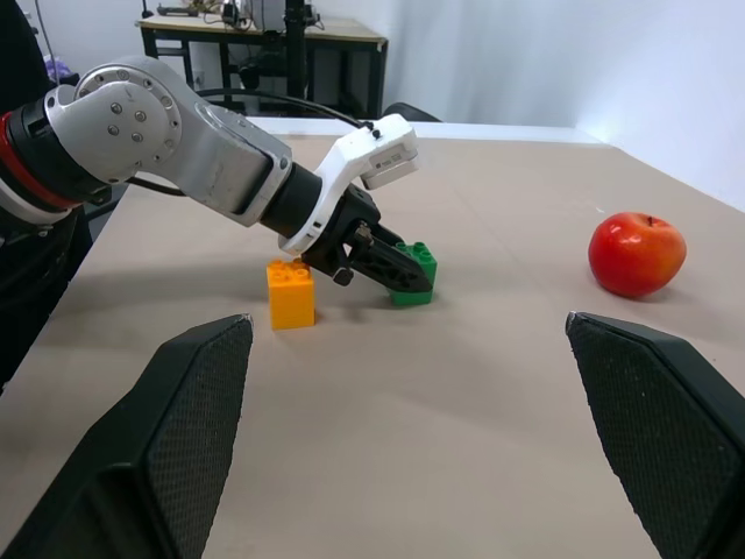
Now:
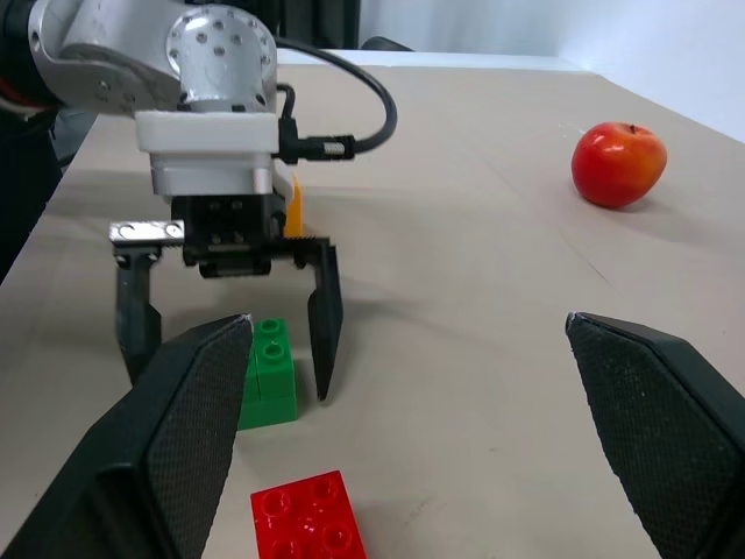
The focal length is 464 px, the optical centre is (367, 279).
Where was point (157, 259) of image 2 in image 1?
hidden
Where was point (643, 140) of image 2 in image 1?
[660, 233]
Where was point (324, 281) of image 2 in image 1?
moved
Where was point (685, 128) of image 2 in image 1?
[705, 207]
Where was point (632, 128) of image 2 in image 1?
[650, 220]
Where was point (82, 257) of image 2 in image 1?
[97, 345]
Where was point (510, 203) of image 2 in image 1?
[525, 291]
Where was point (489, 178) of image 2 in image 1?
[505, 263]
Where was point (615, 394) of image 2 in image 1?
on the gripper
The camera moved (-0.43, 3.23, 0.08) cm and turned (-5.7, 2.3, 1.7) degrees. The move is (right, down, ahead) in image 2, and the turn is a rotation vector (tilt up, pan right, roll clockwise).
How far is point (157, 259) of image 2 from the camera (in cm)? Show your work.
Same point in image 1: hidden, so can't triangulate
Depth ~ 20.9 cm
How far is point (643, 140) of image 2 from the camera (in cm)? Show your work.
Same point in image 1: (660, 233)
Lens distortion: small
Corrected for the turn = (660, 233) rotated by (5.7, -2.3, -1.7) degrees = (637, 179)
Disparity in y = 179 - 140 = 39 px
Pixels from centre = 179 - 279 = -100 px
Depth = (focal length * move down - pixels from centre * move ahead) / disparity = (464 * 3.23 - (-100) * 0.08) / 39 = (1498.72 - (-8)) / 39 = 1506.72 / 39 = 38.6 cm
